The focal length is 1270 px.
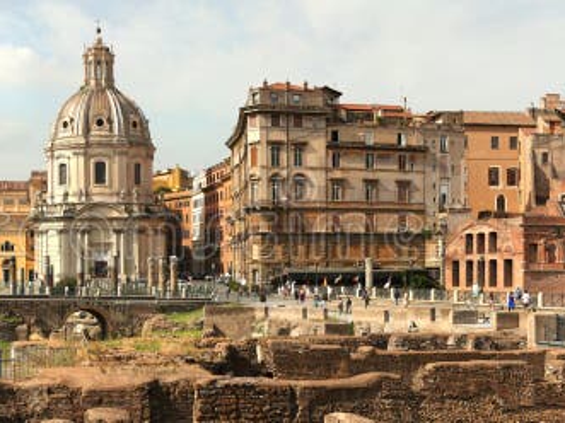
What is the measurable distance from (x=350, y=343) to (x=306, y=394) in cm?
781

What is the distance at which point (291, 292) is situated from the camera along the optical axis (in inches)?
2449

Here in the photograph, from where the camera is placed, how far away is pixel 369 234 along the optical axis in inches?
3030

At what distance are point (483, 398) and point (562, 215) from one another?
54216 millimetres

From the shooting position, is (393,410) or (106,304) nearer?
(393,410)

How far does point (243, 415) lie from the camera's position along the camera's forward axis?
1607 centimetres

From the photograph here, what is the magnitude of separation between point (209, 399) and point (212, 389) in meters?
0.14

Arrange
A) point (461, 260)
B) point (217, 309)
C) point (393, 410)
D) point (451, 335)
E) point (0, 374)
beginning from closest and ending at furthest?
1. point (393, 410)
2. point (0, 374)
3. point (451, 335)
4. point (217, 309)
5. point (461, 260)

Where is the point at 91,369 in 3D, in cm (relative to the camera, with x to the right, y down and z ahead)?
(-289, 239, 1909)

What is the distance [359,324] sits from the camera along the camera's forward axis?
41.0 m

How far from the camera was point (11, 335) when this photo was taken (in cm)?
5154

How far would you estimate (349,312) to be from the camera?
1788 inches

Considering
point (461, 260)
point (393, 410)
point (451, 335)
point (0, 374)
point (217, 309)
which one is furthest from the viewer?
point (461, 260)

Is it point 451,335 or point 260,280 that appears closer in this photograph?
point 451,335

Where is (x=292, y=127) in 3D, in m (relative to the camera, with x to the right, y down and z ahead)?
(0.59, -4.99, 75.18)

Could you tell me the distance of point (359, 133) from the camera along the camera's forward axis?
253 feet

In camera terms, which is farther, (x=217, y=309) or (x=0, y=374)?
(x=217, y=309)

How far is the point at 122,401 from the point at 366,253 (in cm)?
6101

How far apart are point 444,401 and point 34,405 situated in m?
5.76

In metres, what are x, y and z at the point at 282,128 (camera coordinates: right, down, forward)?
(-0.01, -4.87, 74.95)

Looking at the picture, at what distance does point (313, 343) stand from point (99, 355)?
3.95 metres

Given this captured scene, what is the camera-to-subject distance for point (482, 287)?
67.3 m

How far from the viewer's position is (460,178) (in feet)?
262
